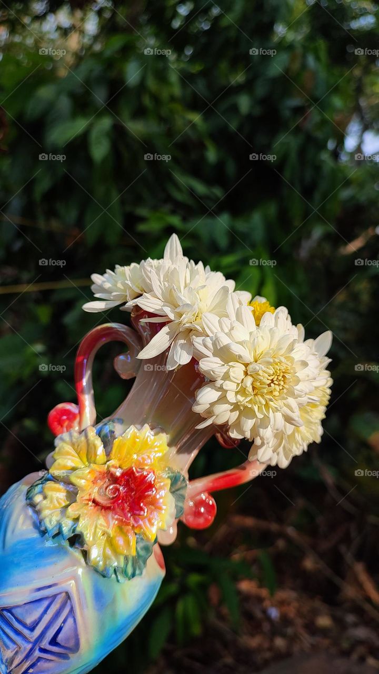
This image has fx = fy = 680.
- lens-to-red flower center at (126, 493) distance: 26.0 centimetres.
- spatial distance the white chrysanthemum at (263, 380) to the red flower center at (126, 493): 6.7 centimetres.
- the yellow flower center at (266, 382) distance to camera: 25.2 centimetres.
